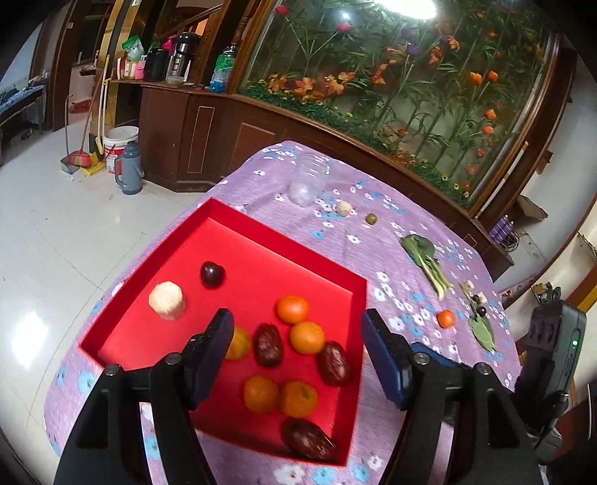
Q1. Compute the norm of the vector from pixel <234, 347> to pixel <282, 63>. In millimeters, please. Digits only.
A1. 1444

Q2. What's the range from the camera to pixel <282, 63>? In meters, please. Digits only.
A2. 1.008

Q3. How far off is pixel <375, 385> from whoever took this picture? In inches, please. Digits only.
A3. 8.9

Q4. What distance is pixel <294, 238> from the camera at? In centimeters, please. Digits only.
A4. 35.3

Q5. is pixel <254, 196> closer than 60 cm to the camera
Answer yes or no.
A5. Yes.

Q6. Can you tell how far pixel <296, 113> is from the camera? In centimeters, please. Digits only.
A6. 115.4

